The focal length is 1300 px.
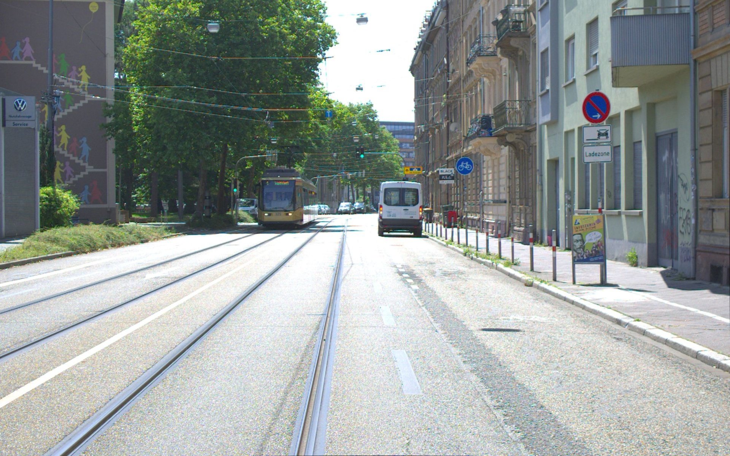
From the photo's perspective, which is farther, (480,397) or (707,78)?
(707,78)

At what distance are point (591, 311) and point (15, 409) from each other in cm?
1131

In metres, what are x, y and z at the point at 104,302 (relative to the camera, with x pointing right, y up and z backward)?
(-3.87, -1.18, -19.52)

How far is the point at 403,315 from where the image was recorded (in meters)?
17.7

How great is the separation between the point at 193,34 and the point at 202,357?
58.8 meters

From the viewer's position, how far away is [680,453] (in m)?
8.02

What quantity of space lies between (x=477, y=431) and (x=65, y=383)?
12.6 feet

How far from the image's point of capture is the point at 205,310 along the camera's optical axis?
18.2 meters

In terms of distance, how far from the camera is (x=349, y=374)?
37.9ft

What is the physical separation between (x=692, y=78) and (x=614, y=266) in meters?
5.83

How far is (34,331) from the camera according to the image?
15.1 m

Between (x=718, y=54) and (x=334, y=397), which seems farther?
(x=718, y=54)

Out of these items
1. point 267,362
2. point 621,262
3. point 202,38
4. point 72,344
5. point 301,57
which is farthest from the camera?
point 301,57

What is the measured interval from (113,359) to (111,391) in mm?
2043

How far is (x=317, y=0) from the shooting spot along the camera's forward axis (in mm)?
78124

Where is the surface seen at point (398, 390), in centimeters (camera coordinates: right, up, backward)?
(29, -134, -1052)

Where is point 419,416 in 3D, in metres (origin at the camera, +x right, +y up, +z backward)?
(0.41, -1.36, -9.25)

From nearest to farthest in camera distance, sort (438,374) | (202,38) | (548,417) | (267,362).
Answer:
(548,417), (438,374), (267,362), (202,38)

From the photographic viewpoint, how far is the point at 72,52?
77267 mm

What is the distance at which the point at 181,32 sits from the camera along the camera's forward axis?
71.0m

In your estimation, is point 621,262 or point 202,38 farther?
point 202,38

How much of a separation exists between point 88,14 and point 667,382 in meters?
70.0

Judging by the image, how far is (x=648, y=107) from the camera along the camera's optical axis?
95.6 ft
